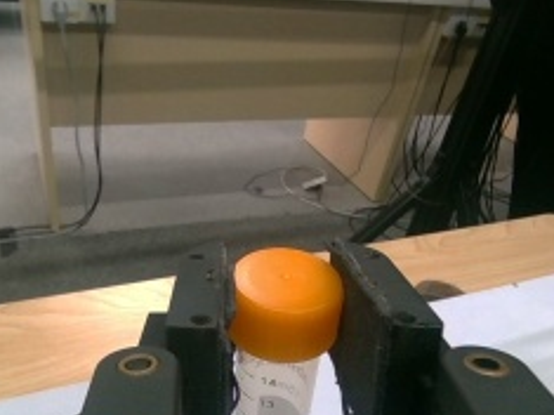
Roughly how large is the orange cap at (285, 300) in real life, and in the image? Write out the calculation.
Actual size: about 2.1 cm
Endpoints: (281, 362), (290, 251)
Size in the image = sqrt((290 - 281)^2 + (362 - 251)^2) = 111 px
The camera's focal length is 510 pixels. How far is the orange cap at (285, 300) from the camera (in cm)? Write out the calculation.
Distance = focal length * actual size / size in the image = 510 * 2.1 / 111 = 9.6 cm
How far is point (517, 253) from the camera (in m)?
0.494
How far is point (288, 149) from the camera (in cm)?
225.0
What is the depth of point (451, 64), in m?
1.605
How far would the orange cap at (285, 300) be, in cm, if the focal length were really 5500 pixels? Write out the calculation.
Distance = focal length * actual size / size in the image = 5500 * 2.1 / 111 = 104.1 cm
